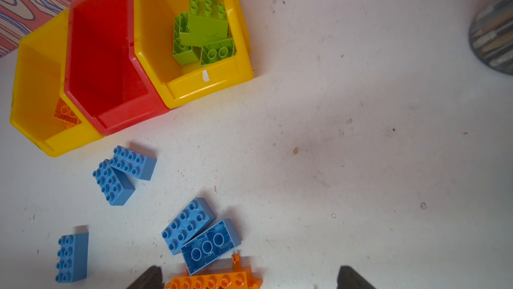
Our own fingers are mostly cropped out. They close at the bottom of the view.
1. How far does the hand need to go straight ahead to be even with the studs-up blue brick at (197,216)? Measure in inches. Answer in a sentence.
The studs-up blue brick at (197,216) lies ahead of the gripper tips, along the gripper axis, by 4.5 inches.
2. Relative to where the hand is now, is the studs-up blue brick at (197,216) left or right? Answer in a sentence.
To bring the tool in line with the studs-up blue brick at (197,216), nudge it left.
